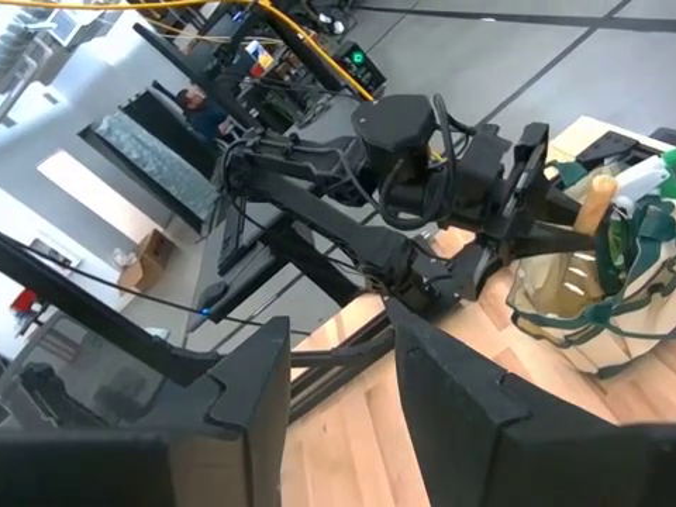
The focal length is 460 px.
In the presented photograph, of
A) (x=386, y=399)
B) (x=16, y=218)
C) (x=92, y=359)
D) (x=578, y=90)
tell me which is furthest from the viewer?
(x=16, y=218)

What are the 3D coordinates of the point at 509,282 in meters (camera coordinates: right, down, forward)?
(0.251, 0.043, 0.694)

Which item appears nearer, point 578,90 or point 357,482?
point 357,482

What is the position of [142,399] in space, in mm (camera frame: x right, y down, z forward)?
(-928, 693, 2084)

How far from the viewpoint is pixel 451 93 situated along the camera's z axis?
330.0cm

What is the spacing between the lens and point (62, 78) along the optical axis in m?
4.787

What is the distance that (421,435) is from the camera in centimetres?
9.0

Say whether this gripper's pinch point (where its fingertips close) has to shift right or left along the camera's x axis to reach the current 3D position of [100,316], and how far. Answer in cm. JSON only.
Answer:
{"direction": "left", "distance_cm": 35.9}

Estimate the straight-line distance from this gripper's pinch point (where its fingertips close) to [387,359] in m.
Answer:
0.675

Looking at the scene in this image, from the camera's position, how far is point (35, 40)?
4422 millimetres

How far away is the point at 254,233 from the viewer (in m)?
1.207

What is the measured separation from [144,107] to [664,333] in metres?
5.514

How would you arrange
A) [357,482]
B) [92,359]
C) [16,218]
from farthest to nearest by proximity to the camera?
1. [16,218]
2. [92,359]
3. [357,482]

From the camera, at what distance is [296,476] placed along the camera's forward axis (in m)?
0.729

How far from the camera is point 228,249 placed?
4.575 feet

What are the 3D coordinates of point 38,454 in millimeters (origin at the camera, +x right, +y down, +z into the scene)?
(-23, 15, 33)

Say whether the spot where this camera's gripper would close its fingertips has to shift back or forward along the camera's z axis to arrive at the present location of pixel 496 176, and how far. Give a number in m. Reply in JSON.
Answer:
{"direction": "forward", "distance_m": 0.283}

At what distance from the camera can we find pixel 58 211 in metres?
4.971

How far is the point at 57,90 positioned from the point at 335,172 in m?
5.549

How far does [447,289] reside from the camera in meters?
0.733

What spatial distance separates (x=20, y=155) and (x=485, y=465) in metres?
5.977

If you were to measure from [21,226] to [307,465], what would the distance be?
5347mm

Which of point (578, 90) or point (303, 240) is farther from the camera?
point (578, 90)

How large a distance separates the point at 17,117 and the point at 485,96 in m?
4.756

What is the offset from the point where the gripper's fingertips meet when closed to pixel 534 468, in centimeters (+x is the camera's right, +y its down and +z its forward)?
(2.2, 0.6, -5.4)

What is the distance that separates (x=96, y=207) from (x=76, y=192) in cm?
27.2

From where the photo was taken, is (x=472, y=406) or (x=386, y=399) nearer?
(x=472, y=406)
